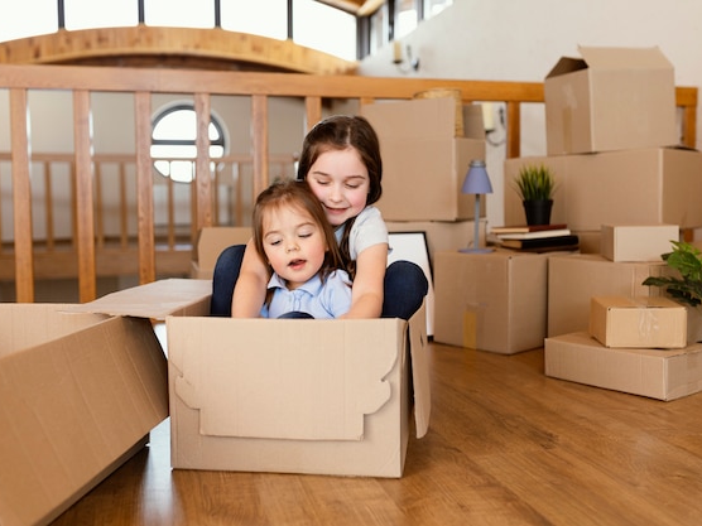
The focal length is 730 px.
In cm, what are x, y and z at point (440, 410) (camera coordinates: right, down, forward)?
(19, 32, 157)

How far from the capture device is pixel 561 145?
258 cm

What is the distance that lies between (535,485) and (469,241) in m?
1.57

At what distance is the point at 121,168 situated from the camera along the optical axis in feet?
20.6

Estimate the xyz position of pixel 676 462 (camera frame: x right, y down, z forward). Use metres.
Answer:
(0.55, 0.34, 1.23)

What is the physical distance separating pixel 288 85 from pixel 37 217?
6028mm

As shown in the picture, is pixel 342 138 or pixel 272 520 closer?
pixel 272 520

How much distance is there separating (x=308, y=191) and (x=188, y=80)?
1.35m

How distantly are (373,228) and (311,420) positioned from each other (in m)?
0.47

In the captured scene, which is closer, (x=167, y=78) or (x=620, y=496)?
(x=620, y=496)

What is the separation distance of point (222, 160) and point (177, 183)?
88.5 inches

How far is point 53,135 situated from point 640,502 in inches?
324

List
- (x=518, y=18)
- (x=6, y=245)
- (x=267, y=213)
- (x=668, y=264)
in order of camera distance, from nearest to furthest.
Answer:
1. (x=267, y=213)
2. (x=668, y=264)
3. (x=518, y=18)
4. (x=6, y=245)

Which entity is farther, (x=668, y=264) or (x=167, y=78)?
(x=167, y=78)

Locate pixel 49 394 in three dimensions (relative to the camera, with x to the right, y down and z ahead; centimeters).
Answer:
(-39, 17, 93)

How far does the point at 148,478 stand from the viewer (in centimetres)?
116

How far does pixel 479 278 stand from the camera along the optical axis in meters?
2.29

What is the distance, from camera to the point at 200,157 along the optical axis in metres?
2.62

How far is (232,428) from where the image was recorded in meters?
1.14

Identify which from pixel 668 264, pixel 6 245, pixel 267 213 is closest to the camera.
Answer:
pixel 267 213

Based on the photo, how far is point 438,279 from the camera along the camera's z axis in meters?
2.42

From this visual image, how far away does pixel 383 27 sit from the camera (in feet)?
23.8

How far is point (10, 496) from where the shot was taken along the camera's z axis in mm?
805
